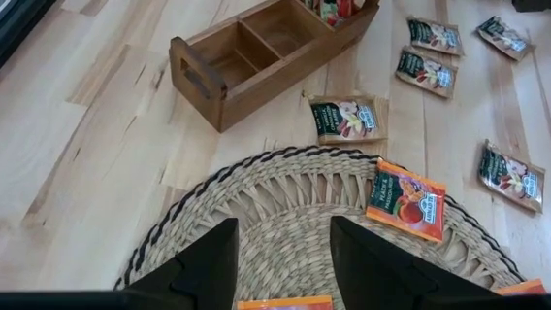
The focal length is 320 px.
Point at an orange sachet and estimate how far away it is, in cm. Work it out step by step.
Pixel: (405, 204)
Edges: (373, 187), (443, 214)
Span in pixels = √((443 - 373)² + (214 - 187)²) = 75 px
Physical span ≈ 7.2 cm
Distance = focal length · physical span / span in pixels = 320 · 7.2 / 75 = 30.7 cm
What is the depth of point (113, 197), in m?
0.27
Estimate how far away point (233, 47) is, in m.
0.33
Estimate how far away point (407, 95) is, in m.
0.38
